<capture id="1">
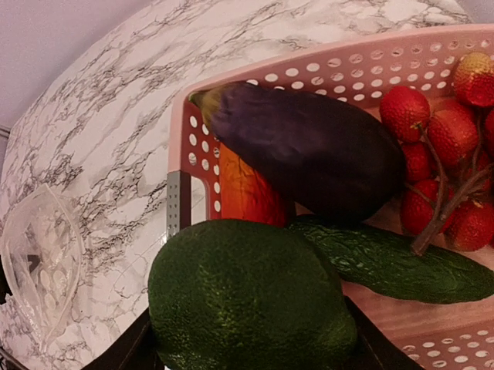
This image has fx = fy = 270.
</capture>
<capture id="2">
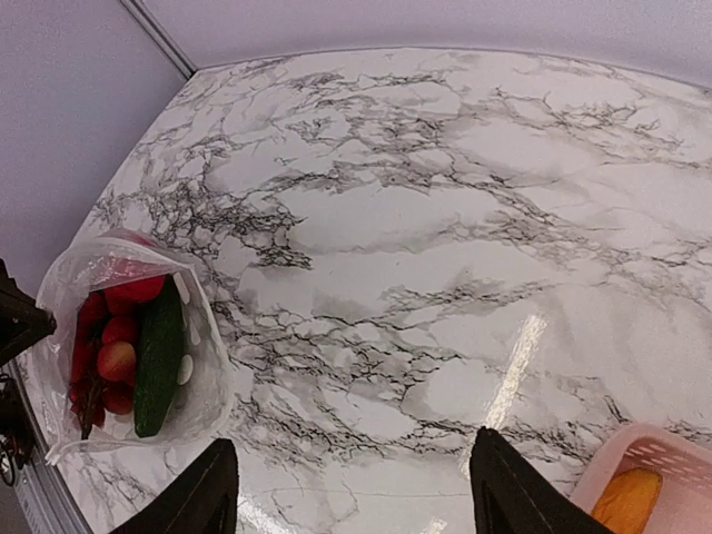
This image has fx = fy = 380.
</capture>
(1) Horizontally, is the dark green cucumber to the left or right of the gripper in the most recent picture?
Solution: left
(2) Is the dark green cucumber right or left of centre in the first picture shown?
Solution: right
